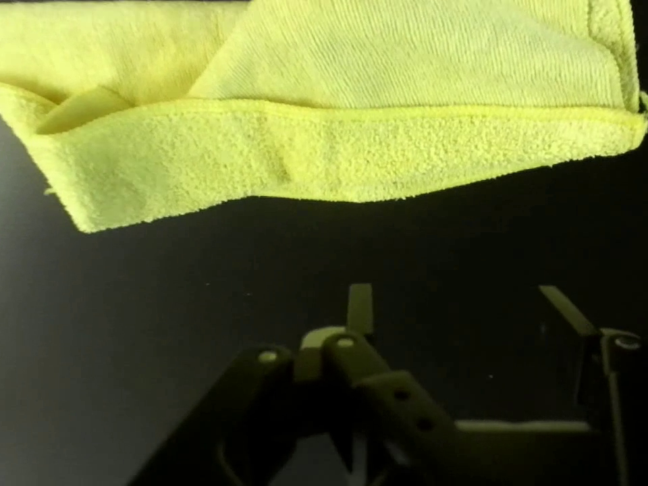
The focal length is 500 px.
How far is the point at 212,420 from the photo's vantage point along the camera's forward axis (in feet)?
0.316

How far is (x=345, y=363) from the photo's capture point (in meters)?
0.115

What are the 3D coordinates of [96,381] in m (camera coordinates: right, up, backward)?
(-0.214, -0.132, -0.490)

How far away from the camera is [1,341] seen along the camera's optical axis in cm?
48.6

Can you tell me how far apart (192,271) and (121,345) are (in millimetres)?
126

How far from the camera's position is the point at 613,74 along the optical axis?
220 millimetres

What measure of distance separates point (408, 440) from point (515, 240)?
23.7 centimetres

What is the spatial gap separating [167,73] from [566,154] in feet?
0.723

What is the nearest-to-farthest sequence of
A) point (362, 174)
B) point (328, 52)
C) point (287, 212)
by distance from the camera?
point (328, 52) < point (362, 174) < point (287, 212)

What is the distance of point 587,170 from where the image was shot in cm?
25.8

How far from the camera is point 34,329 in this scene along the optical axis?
464mm

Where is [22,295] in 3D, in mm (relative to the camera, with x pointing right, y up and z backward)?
(-253, -44, -441)

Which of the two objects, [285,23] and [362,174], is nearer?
[285,23]

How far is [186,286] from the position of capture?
38.9 centimetres

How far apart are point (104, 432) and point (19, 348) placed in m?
0.125

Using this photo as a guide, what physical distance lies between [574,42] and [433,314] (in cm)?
19.2

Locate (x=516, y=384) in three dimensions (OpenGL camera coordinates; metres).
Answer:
(0.144, -0.106, -0.359)

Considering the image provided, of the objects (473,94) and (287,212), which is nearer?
(473,94)

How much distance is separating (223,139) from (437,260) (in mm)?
151

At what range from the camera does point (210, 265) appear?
370 millimetres

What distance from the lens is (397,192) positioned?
0.942 ft

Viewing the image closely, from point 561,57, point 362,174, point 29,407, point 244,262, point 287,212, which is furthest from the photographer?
point 29,407

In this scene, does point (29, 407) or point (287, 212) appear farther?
point (29, 407)
